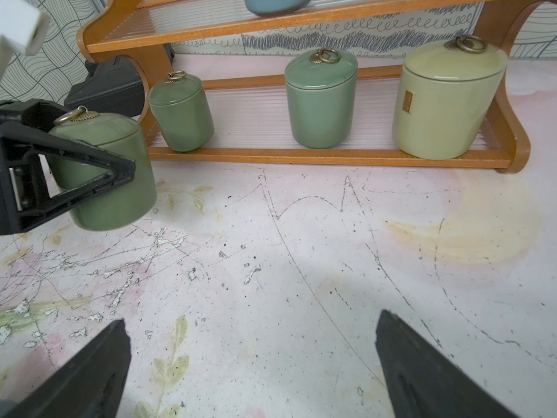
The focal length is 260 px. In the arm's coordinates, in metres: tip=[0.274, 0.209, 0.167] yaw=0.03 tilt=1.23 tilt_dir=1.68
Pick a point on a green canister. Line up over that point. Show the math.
Green canister: pixel (453, 72)
Going straight down, the gripper lands at: (291, 393)
Gap right in the picture ≈ 0.169 m
Gap up in the picture ≈ 0.191 m
Picture right, in the arm's axes = (cos(yaw), sin(yaw)) = (cos(0.03), sin(0.03)) = (1.000, 0.030)
Picture up, in the arm's axes = (-sin(yaw), cos(yaw)) = (-0.030, 1.000)
Move = gap right · picture right + gap up · picture up = 0.169 · (1.000, 0.030) + 0.191 · (-0.030, 1.000) = (0.163, 0.196) m
Goal = tip + move = (0.274, 0.209) + (0.163, 0.196) = (0.437, 0.405) m
Length of the move = √(0.163² + 0.196²) = 0.255 m
Lined up to begin with (within 0.02 m)? 0.255 ≥ 0.02, so no
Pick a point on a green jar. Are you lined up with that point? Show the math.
Green jar: pixel (322, 72)
Going straight down, the gripper lands at: (291, 393)
Gap right in the picture ≈ 0.066 m
Gap up in the picture ≈ 0.238 m
Picture right, in the arm's axes = (cos(yaw), sin(yaw)) = (cos(0.03), sin(0.03)) = (1.000, 0.030)
Picture up, in the arm's axes = (-sin(yaw), cos(yaw)) = (-0.030, 1.000)
Move = gap right · picture right + gap up · picture up = 0.066 · (1.000, 0.030) + 0.238 · (-0.030, 1.000) = (0.059, 0.240) m
Goal = tip + move = (0.274, 0.209) + (0.059, 0.240) = (0.333, 0.449) m
Length of the move = √(0.059² + 0.240²) = 0.247 m
Lined up (within 0.02 m)? 0.247 ≥ 0.02, so no
